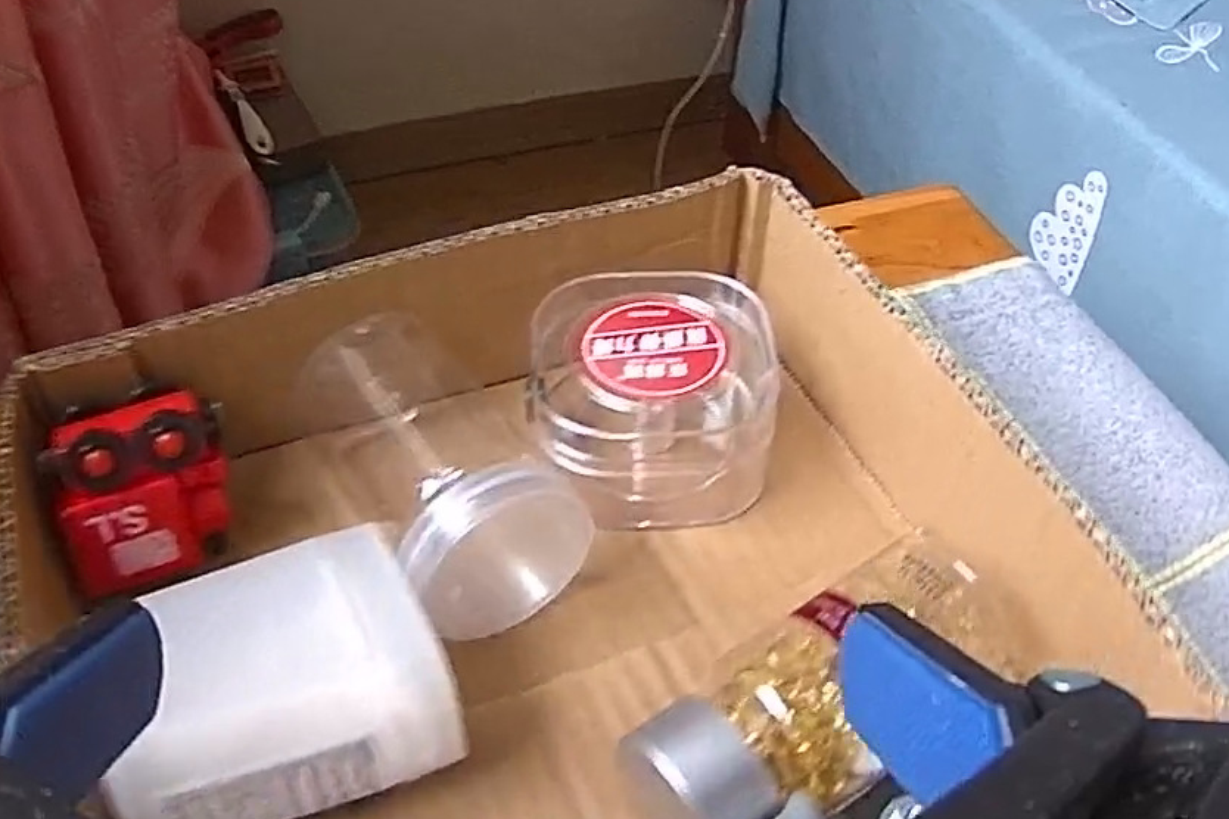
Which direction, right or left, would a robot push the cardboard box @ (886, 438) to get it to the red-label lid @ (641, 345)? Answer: left
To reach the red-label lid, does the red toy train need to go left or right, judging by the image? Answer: right
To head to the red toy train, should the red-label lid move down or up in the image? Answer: down
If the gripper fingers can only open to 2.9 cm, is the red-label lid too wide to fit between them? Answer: yes
